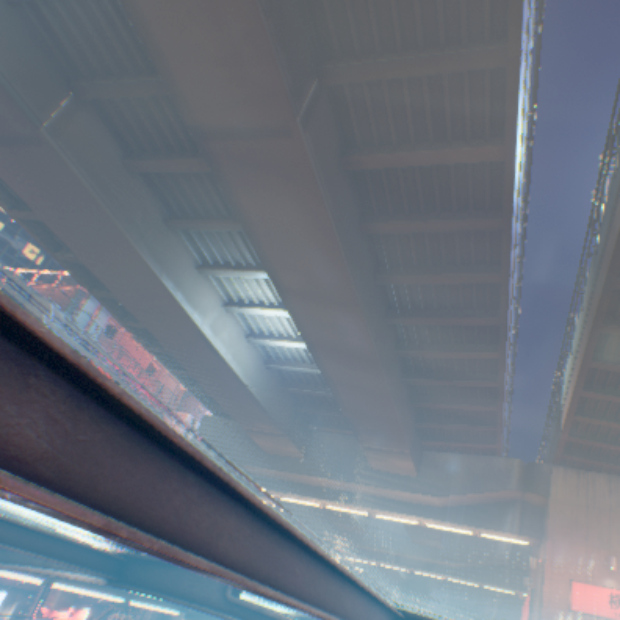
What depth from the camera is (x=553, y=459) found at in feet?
62.8

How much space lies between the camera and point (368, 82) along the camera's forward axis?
9372mm

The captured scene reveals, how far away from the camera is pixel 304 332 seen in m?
14.2

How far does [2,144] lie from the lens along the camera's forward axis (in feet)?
39.0

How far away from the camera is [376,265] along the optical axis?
43.8 feet

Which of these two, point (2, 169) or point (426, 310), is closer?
point (2, 169)

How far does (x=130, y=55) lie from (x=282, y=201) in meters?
3.99

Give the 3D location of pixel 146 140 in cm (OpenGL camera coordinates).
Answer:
(-353, 366, -1261)

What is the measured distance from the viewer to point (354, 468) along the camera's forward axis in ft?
72.1

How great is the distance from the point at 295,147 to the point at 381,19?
245 cm

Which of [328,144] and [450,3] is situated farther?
[328,144]

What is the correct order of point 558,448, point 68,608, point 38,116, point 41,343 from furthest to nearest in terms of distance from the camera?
point 558,448, point 68,608, point 38,116, point 41,343

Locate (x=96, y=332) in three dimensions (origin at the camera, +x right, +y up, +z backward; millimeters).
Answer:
(-16429, -2220, -42493)

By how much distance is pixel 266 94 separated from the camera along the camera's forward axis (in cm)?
872

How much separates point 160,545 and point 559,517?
806 inches

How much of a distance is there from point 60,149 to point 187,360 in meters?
8.18

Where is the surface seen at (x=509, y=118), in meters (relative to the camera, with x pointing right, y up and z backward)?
(3.61, 3.35, -9.09)

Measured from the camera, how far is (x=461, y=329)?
14.8m

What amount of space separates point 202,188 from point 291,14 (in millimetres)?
5390

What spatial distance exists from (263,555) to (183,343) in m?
15.2

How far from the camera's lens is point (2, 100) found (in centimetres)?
1087

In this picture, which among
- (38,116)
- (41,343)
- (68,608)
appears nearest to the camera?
(41,343)

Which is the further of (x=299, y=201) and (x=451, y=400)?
(x=451, y=400)
